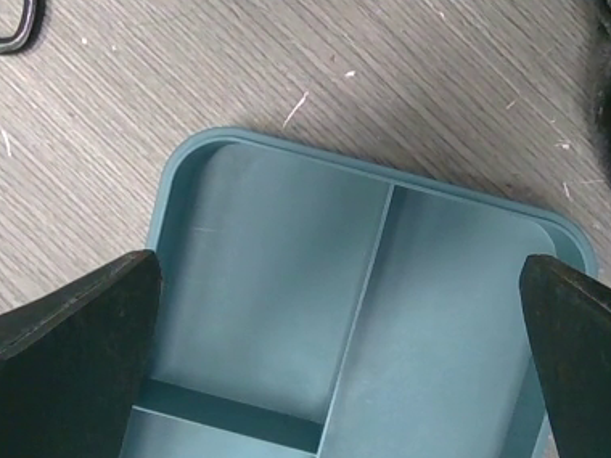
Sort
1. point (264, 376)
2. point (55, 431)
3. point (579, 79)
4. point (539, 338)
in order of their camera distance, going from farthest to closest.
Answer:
1. point (264, 376)
2. point (579, 79)
3. point (539, 338)
4. point (55, 431)

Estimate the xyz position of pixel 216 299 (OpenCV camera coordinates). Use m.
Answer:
(-0.035, 0.028, 0.254)

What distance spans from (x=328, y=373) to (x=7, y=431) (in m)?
0.176

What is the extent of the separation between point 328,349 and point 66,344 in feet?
0.518

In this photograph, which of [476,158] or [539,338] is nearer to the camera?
[539,338]

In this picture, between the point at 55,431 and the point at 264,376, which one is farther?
the point at 264,376

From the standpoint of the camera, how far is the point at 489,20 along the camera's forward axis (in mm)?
230

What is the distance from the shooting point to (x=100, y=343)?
0.120m

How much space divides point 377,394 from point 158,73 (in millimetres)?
152

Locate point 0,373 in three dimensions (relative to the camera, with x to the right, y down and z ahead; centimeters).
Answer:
(-4.0, 1.9, 8.7)

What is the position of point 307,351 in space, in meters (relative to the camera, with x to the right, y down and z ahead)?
(0.001, 0.048, 0.254)

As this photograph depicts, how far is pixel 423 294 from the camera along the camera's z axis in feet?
0.814

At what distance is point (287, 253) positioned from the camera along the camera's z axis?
0.249 metres

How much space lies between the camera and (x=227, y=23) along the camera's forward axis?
23.8 centimetres

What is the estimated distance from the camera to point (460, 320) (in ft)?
0.815

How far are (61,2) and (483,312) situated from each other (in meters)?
0.202

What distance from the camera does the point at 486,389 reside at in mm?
252

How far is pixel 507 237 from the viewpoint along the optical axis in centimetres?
24.2

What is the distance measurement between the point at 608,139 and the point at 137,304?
177mm

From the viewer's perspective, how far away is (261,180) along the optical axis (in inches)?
9.67

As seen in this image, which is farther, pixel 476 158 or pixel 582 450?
pixel 476 158

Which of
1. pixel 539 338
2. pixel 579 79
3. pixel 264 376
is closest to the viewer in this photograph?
pixel 539 338

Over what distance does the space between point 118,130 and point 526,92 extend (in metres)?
0.158
